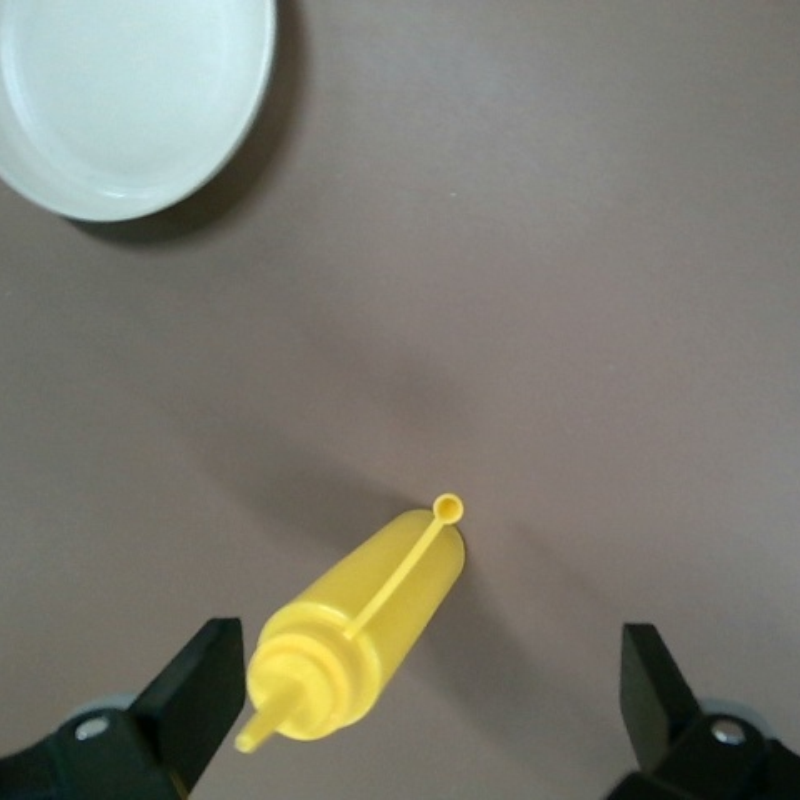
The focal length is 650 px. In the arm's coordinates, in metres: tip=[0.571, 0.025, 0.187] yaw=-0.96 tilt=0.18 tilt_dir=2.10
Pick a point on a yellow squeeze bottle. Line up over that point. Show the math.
Yellow squeeze bottle: at (327, 657)
Going straight down, the gripper lands at: (519, 477)
Gap right in the picture ~ -0.049 m
Gap up in the picture ~ -0.030 m
Picture right, in the arm's axes = (cos(yaw), sin(yaw)) = (cos(-0.96), sin(-0.96)) = (0.574, -0.819)
Picture up, in the arm's axes = (-sin(yaw), cos(yaw)) = (0.819, 0.574)
Move = gap right * picture right + gap up * picture up = -0.049 * (0.574, -0.819) + (-0.030) * (0.819, 0.574) = (-0.053, 0.023) m
Goal = tip + move = (0.571, 0.025) + (-0.053, 0.023) = (0.518, 0.048) m
Distance to move = sqrt((-0.053)**2 + 0.023**2) = 0.058 m
Lined up before the move (within 0.02 m)? 0.058 >= 0.02, so no
